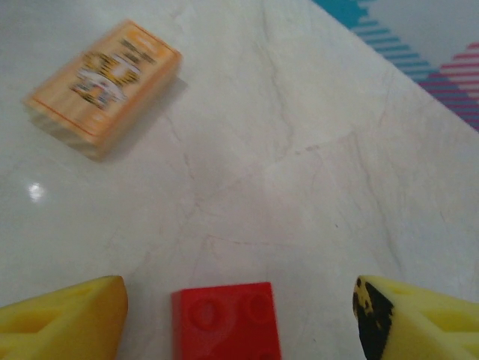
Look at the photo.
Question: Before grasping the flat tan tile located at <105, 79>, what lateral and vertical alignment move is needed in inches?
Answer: Along its own axes, the gripper should go toward the flat tan tile located at <105, 79> by 2.1 in to the left and 2.3 in up.

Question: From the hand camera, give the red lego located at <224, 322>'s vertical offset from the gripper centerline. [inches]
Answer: Looking through the wrist camera, the vertical separation between the gripper's forward line and the red lego located at <224, 322> is 0.2 in down.

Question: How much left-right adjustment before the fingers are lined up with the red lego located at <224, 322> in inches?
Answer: Centering the tool tip on the red lego located at <224, 322> calls for a sideways translation of 0.2 in to the left.

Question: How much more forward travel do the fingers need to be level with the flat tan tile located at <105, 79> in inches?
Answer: Projected onto the approach axis, the distance from the fingertips to the flat tan tile located at <105, 79> comes to 2.1 in.

